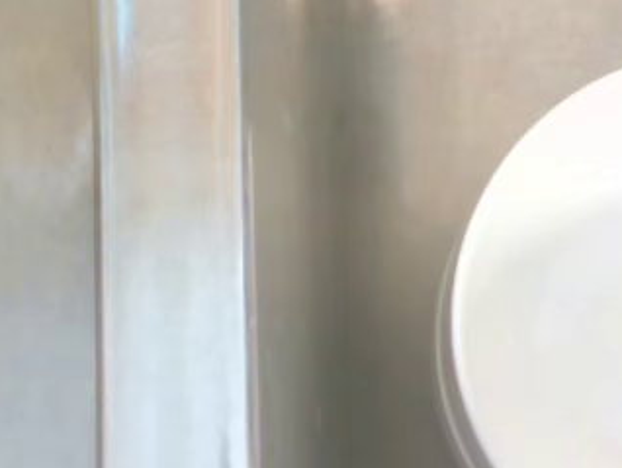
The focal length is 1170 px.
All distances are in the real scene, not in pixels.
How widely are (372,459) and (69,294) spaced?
12.0 centimetres

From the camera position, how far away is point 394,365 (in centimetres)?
40.2

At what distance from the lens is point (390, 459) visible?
1.303ft

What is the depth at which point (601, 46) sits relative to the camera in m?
0.421

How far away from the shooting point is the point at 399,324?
404 millimetres

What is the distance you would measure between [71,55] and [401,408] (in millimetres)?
170

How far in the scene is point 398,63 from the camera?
419 millimetres

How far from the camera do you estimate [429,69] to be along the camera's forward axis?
41.9 centimetres

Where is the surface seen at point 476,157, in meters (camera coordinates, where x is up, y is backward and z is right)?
(0.027, -0.412, 0.058)

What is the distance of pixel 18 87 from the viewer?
0.426 meters

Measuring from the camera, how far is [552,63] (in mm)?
417

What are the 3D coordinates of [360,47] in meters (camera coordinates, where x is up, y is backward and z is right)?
(0.065, -0.415, 0.018)

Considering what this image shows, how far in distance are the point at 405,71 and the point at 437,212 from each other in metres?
0.051

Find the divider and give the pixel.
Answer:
[163,335]

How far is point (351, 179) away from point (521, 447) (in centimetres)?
14.1
